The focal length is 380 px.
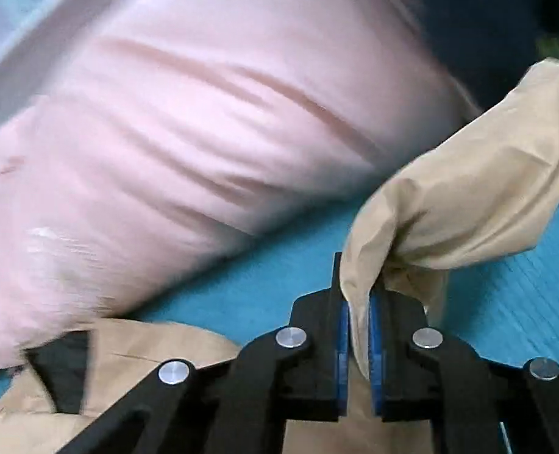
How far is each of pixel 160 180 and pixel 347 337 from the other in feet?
0.711

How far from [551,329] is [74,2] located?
93.6 centimetres

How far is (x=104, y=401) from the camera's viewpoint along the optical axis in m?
0.316

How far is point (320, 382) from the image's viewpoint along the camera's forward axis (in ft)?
0.248

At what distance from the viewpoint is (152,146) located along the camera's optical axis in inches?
10.27

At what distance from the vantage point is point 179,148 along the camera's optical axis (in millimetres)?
259

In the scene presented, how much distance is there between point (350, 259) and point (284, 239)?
240 millimetres

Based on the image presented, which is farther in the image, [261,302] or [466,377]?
[261,302]

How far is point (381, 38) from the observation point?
22.3 centimetres

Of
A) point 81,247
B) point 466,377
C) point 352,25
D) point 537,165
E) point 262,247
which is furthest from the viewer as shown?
point 262,247

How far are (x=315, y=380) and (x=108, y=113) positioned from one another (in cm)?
26.8

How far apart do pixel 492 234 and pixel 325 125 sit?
6.53 inches

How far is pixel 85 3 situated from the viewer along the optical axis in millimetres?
635

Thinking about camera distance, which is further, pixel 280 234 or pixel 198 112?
pixel 280 234

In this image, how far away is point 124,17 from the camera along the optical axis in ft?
1.037

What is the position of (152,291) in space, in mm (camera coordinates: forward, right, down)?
(363, -130, 67)

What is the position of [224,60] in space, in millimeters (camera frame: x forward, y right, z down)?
(247, -43, -116)

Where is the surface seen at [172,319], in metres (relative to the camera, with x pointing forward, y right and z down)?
(0.352, -0.106, 0.091)

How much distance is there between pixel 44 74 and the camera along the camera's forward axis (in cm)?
71.6

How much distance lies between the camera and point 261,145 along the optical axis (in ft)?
0.833

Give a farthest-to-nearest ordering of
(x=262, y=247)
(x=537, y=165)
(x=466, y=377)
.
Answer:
(x=262, y=247) → (x=537, y=165) → (x=466, y=377)

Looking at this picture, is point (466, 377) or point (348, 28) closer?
point (466, 377)

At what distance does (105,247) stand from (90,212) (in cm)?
3.3
